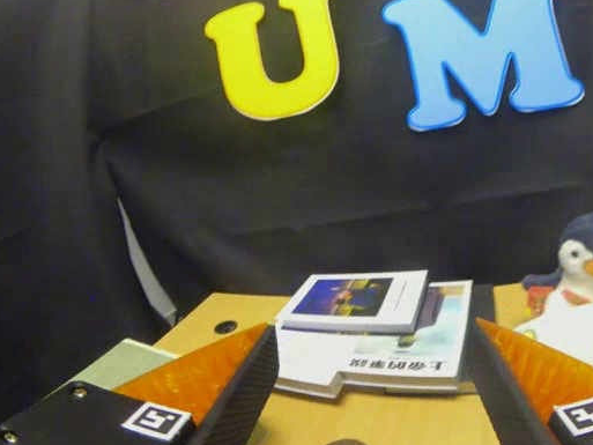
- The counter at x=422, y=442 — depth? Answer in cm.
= 37.2
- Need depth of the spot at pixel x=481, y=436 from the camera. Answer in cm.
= 34.6
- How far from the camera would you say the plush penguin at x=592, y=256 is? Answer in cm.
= 34.1
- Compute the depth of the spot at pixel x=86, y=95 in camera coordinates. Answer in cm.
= 100.9
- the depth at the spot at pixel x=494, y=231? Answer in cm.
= 66.0
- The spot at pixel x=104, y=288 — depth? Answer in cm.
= 102.4
